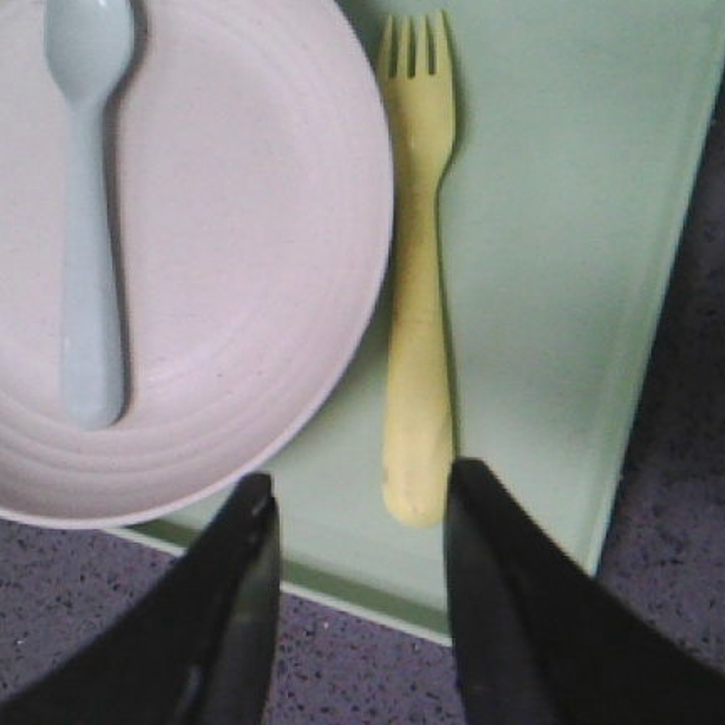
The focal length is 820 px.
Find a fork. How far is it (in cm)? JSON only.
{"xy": [416, 79], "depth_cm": 25.2}
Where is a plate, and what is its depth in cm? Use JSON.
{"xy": [251, 181], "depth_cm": 26.5}
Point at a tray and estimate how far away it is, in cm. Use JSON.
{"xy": [590, 29], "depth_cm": 24.9}
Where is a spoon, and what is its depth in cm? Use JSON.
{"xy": [87, 5], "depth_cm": 27.0}
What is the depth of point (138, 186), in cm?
27.2
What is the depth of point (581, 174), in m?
0.25
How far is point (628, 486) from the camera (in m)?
0.24
